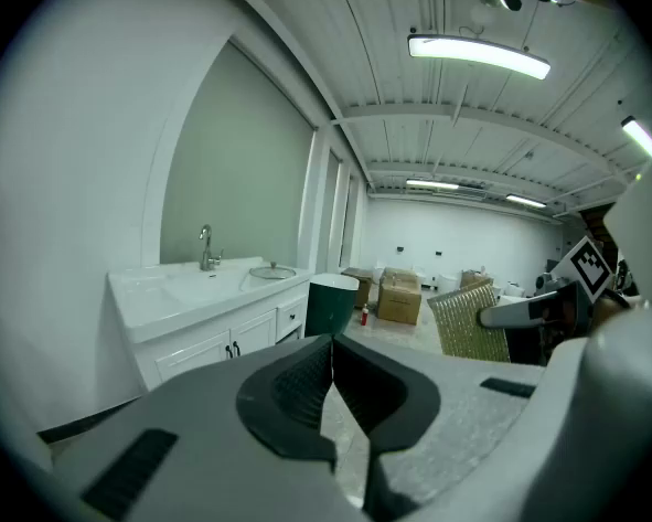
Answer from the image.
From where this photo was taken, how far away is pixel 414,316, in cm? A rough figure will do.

About 225 cm.

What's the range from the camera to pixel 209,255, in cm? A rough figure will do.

About 87 cm from the camera.

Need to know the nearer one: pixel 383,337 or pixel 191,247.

Going with pixel 191,247.

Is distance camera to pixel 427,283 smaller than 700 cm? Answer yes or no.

Yes.

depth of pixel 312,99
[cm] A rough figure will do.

148 cm or so.

